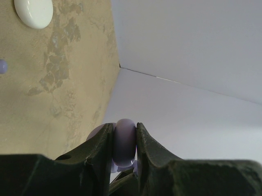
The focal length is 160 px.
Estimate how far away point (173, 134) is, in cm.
82.0
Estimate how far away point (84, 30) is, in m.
0.353
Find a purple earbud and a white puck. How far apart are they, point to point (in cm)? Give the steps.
Purple earbud: pixel (2, 66), depth ≈ 17.1 cm
White puck: pixel (33, 12), depth ≈ 18.1 cm
Gap in the image plane ≈ 7.1 cm
Depth gap = 18.1 − 17.1 = 1.0 cm
Total distance = √(gap in the image plane² + depth gap²) = √(7.1² + 1.0²) = 7.2 cm
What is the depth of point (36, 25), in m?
0.193
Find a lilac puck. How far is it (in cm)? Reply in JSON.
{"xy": [124, 139], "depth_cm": 12.8}
